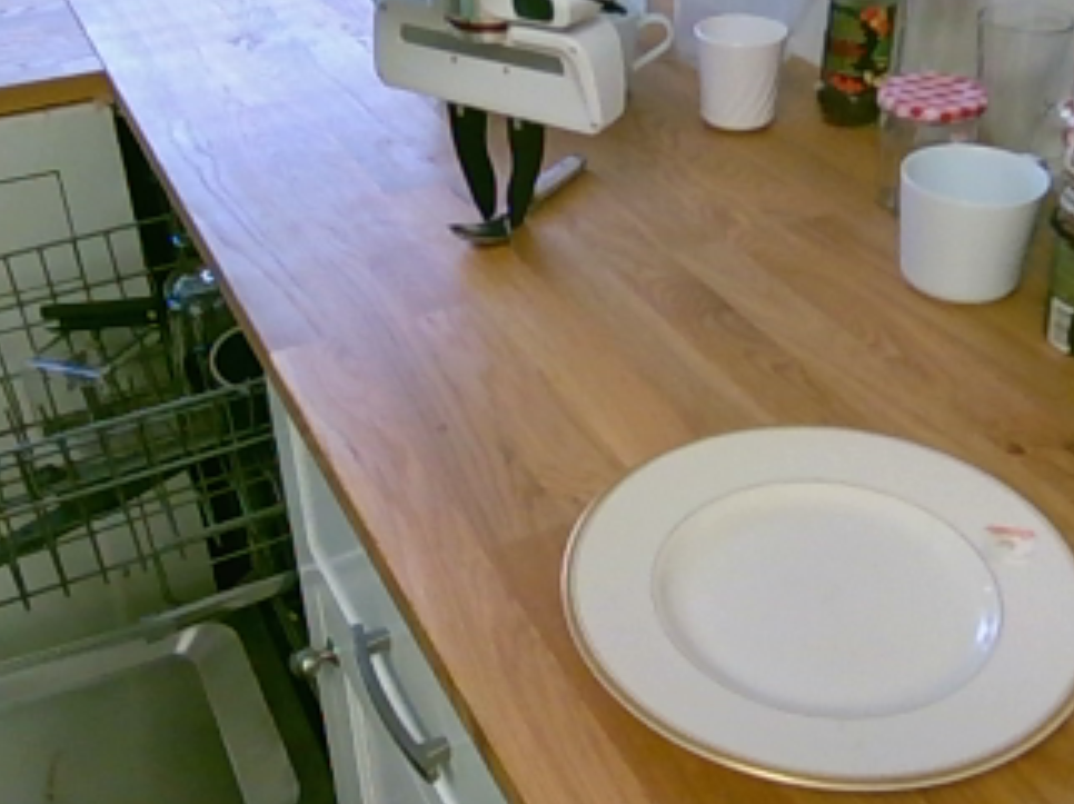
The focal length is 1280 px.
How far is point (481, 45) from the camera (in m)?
0.906
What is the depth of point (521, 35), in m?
0.866
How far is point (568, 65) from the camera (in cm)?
87.0
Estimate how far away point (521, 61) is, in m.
0.894
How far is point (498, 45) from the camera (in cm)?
89.8
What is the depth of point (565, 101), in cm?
88.8
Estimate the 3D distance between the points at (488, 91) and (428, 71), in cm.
5.4
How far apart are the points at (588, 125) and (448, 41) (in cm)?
12.6
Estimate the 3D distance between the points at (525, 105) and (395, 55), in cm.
11.8
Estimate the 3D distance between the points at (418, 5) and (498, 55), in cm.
7.1
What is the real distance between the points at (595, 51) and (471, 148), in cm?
15.0
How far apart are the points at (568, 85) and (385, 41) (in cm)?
16.2
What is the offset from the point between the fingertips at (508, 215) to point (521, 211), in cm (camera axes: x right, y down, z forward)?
1.2, 0.1, -2.5
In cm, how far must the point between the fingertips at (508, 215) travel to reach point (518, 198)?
3.3
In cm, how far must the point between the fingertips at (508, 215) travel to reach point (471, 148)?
6.1
